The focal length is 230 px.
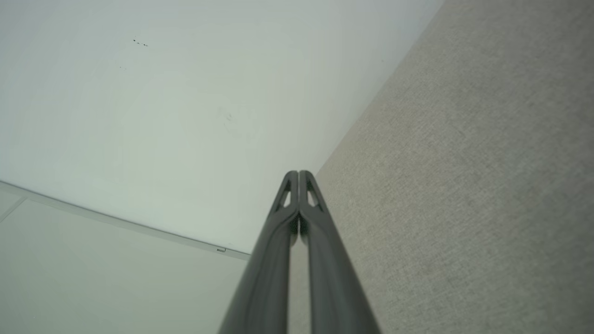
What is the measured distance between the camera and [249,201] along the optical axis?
844 mm

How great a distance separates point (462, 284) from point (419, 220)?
6.2cm

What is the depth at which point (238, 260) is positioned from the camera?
1.083m

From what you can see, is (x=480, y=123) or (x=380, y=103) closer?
(x=480, y=123)

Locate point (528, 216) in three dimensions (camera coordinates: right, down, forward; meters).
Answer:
(0.146, 0.033, 0.137)

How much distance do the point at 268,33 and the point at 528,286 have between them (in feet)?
1.884

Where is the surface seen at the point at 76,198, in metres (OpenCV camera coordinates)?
(-0.871, 0.134, 0.873)

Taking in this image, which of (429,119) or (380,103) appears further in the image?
(380,103)

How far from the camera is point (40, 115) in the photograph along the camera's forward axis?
66.6 cm

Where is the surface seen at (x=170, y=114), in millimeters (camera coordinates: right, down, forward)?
(-363, -146, 654)

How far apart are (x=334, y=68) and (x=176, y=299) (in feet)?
3.183

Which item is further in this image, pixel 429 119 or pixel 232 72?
pixel 232 72

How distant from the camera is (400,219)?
231 mm

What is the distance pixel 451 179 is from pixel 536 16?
0.491 feet

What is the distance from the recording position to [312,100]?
60.3 centimetres

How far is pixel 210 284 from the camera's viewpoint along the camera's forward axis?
3.107 ft

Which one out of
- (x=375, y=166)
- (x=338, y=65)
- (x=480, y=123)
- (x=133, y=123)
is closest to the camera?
(x=480, y=123)

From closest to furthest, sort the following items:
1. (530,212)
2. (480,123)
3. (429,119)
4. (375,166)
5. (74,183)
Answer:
(530,212) < (480,123) < (429,119) < (375,166) < (74,183)

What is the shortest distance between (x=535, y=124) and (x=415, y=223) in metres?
0.116

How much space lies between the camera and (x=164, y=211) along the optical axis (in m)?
0.902

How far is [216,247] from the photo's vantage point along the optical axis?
3.376 feet

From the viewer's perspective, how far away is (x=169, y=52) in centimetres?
55.6

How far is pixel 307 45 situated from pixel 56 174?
1002 mm
